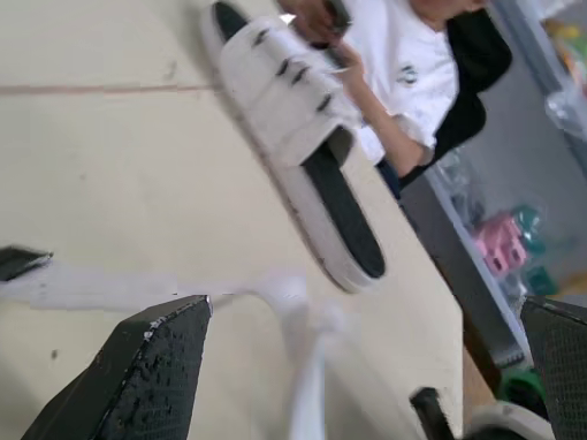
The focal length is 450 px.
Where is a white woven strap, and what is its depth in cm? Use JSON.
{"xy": [284, 86], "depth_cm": 32.7}
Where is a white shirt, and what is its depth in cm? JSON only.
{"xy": [410, 66], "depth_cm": 104.8}
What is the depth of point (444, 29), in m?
1.117
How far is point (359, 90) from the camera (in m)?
0.989
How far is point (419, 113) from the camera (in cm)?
108.3
